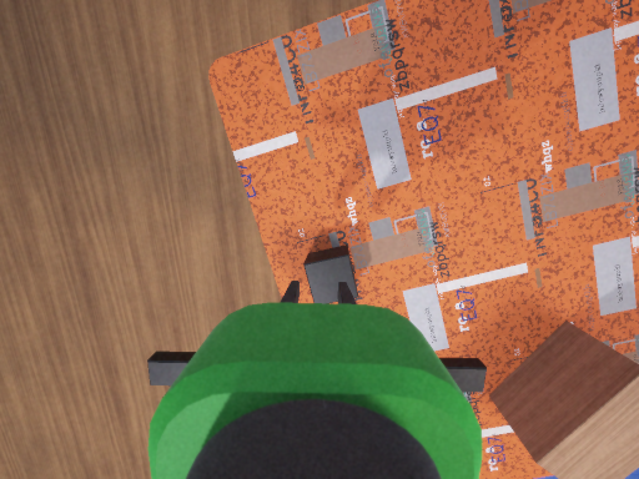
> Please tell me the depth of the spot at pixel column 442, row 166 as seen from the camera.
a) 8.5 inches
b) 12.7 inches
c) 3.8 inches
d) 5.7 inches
a
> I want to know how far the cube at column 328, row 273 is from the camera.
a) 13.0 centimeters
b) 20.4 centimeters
b
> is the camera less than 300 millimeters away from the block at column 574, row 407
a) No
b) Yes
b
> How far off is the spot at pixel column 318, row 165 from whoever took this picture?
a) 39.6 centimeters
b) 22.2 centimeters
b
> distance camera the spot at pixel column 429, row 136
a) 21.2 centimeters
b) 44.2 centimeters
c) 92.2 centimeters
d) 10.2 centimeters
a
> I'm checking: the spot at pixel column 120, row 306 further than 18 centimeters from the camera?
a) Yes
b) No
a
